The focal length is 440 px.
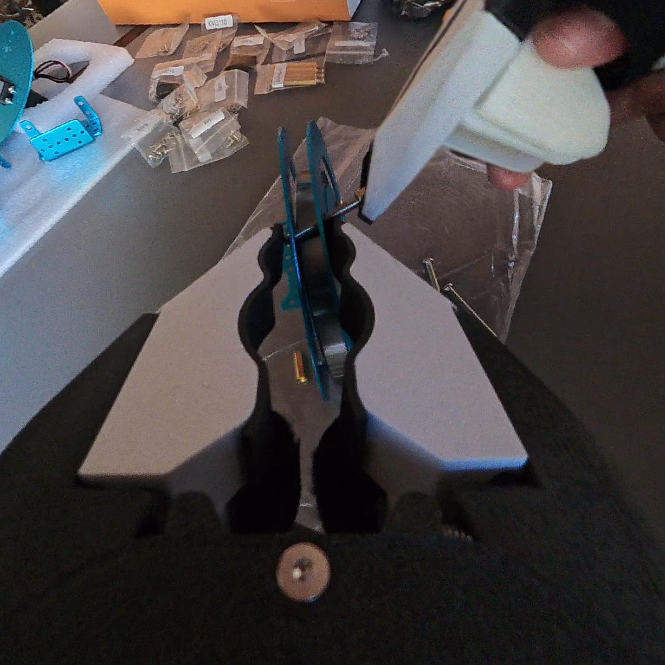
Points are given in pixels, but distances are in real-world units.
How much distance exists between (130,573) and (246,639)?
15mm

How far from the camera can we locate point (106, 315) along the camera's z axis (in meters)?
0.28

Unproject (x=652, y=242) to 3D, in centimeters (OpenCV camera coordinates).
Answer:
(16.9, -5.0, 23.6)

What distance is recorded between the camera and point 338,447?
0.22 metres

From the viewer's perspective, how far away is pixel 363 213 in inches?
5.51

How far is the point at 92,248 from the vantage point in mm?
300

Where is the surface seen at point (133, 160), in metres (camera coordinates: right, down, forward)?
(-0.164, -0.141, 0.332)

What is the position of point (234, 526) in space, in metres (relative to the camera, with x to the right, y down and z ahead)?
(-0.046, 0.087, 0.215)

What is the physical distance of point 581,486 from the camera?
68 millimetres

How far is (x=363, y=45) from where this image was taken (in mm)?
335

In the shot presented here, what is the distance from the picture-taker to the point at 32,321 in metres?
0.28

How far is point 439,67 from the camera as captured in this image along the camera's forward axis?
4.51 inches

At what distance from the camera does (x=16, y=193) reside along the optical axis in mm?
334
